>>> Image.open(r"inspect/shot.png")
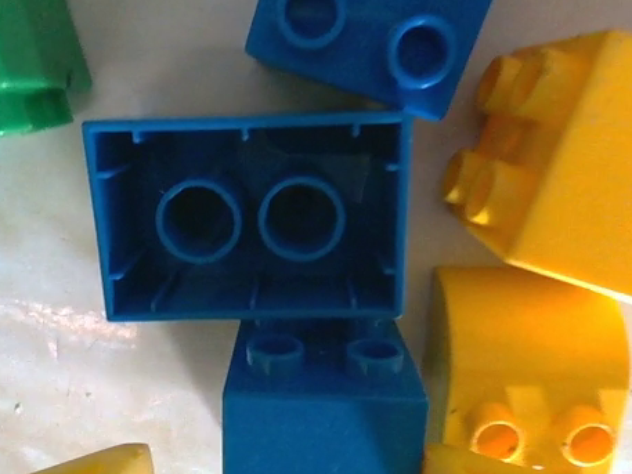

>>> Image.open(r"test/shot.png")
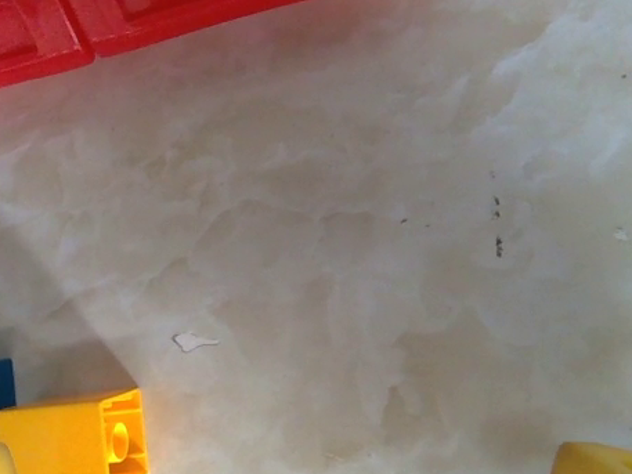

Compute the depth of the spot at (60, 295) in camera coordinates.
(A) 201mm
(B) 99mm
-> A
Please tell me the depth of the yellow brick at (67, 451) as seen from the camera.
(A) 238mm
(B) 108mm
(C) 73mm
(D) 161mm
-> D
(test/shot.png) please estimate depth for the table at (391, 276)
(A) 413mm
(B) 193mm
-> B
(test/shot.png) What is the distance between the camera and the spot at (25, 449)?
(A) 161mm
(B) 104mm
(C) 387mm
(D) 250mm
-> A
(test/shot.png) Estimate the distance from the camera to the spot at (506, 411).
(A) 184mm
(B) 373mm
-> A
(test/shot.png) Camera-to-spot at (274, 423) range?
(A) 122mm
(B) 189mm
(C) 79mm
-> B
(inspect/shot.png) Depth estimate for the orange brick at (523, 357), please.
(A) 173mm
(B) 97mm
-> B
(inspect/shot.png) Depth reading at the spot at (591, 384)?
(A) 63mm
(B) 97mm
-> B
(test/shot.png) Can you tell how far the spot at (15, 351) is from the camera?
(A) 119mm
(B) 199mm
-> B
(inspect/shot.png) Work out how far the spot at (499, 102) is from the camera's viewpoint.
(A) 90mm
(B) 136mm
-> A
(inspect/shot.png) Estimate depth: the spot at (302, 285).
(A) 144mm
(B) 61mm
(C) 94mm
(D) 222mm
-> C
